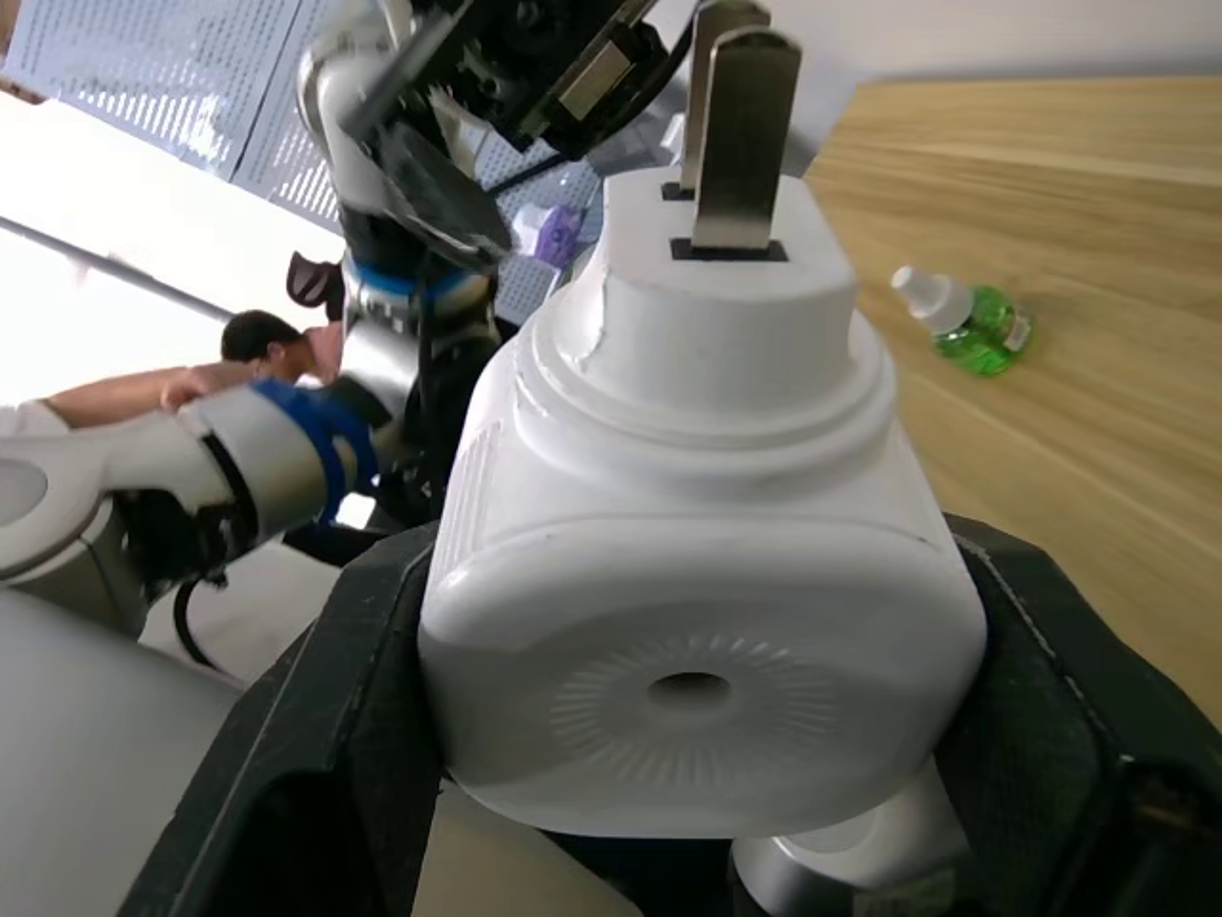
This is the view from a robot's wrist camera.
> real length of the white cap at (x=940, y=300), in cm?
4.8
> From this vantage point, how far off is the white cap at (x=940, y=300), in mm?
414
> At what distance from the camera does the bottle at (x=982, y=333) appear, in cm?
42.2
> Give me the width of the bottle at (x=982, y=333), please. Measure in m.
0.040
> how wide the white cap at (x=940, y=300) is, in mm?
27
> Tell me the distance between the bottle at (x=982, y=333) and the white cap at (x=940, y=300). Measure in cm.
3.3
